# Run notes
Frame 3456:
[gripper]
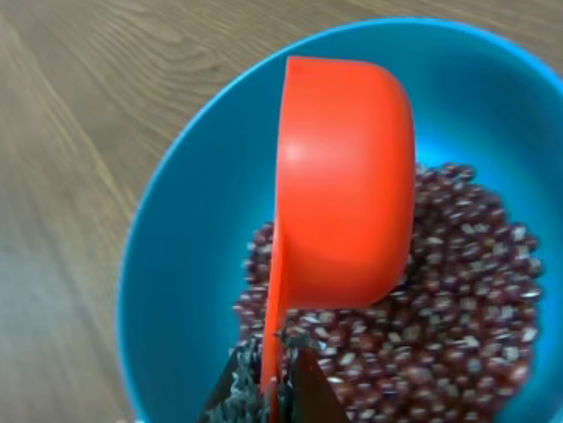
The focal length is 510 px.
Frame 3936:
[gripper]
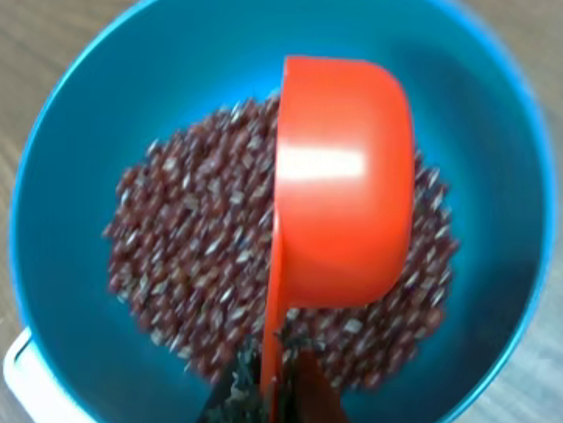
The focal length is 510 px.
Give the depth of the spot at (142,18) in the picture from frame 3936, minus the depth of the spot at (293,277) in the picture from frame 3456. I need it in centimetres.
7.3 centimeters
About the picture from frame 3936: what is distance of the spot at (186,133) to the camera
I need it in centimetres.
22.2 centimeters
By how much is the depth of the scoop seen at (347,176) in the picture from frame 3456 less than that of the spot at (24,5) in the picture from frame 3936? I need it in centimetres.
22.9 centimeters
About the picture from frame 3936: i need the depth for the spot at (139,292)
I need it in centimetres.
19.2 centimeters
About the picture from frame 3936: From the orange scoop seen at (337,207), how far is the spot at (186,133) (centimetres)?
13.6 centimeters
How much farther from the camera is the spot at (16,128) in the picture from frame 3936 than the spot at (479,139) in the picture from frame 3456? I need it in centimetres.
10.3 centimeters
